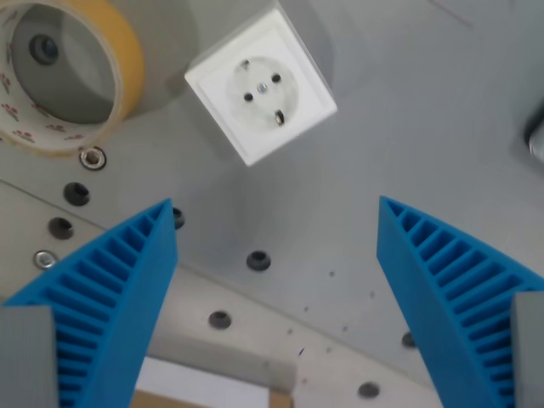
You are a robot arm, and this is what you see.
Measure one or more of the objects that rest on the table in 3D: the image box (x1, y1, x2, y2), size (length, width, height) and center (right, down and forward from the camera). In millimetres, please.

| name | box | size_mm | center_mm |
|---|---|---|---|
| white power socket | [185, 4, 337, 166] | [63, 62, 50] | [-5, -71, 302] |

